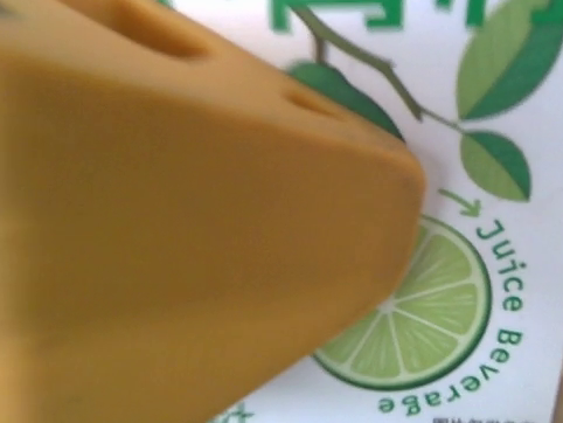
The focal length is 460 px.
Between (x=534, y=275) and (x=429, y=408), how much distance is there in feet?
0.09

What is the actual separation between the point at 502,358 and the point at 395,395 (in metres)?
0.02

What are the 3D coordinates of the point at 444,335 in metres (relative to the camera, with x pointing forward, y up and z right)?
(0.068, -0.018, 0.024)

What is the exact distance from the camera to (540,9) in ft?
0.17

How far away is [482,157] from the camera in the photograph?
0.06 metres

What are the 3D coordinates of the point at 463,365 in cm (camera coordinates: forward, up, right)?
(6.9, -2.3, 2.8)

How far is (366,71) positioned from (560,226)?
0.03 m

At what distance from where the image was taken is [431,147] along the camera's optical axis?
58 mm

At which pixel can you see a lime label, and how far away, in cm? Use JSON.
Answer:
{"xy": [493, 143], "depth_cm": 5.7}

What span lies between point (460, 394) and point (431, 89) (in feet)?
0.15

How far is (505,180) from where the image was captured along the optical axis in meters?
0.06

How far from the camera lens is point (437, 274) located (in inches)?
2.52

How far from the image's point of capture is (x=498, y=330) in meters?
0.07

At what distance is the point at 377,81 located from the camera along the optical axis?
56 mm

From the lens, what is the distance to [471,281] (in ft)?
0.21
